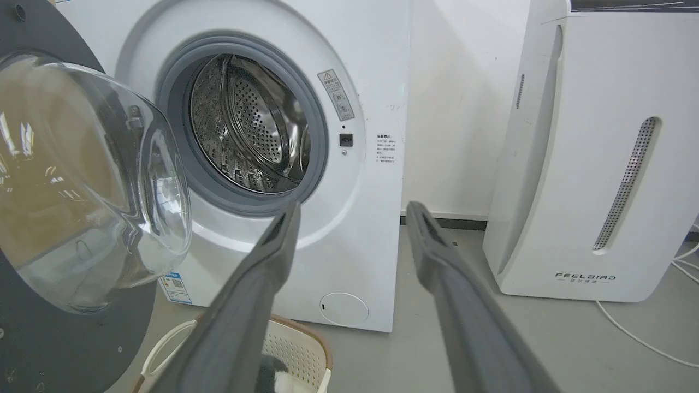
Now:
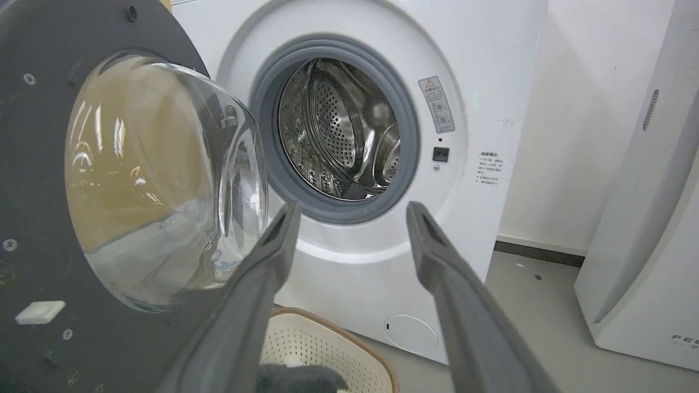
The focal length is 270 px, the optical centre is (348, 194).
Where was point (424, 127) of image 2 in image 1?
[328, 116]
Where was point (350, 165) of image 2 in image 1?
[278, 160]
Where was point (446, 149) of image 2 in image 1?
[350, 135]
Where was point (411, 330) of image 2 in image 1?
[345, 305]
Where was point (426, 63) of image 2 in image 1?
[322, 57]
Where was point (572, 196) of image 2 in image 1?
[474, 171]
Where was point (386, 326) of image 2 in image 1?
[322, 307]
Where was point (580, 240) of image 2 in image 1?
[482, 207]
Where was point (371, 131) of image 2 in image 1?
[294, 125]
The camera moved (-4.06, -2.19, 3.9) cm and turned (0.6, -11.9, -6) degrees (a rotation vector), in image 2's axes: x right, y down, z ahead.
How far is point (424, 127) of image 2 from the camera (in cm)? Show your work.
Same point in image 1: (328, 116)
Lens distortion: small
Without the rotation = (328, 116) rotated by (-0.6, 11.9, 6) degrees = (392, 120)
Disparity in x = 392 − 424 = -32 px
Pixels from centre = 392 − 348 = 44 px
Depth = (focal length × move right − pixels from centre × move ahead) / disparity = (270 × (-4.06) − 44 × 3.9) / (-32) = (-1096.2 − 171.6) / (-32) = -1267.8 / (-32) = 39.6 cm
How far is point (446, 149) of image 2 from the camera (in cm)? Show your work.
Same point in image 1: (350, 135)
Lens distortion: small
Without the rotation = (350, 135) rotated by (-0.6, 11.9, 6) degrees = (413, 140)
Disparity in x = 413 − 446 = -33 px
Pixels from centre = 413 − 348 = 65 px
Depth = (focal length × move right − pixels from centre × move ahead) / disparity = (270 × (-4.06) − 65 × 3.9) / (-33) = (-1096.2 − 253.5) / (-33) = -1349.7 / (-33) = 40.9 cm
